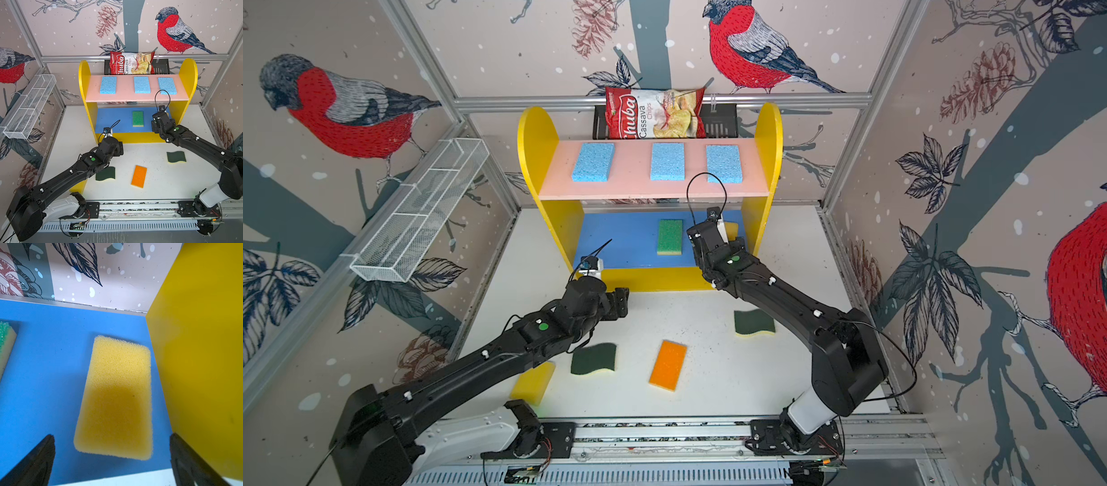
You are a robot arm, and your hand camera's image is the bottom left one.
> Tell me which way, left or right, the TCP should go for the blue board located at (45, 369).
left
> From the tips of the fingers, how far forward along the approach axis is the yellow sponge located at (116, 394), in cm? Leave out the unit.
4.8
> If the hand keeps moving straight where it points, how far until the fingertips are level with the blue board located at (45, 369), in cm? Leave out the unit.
7.7
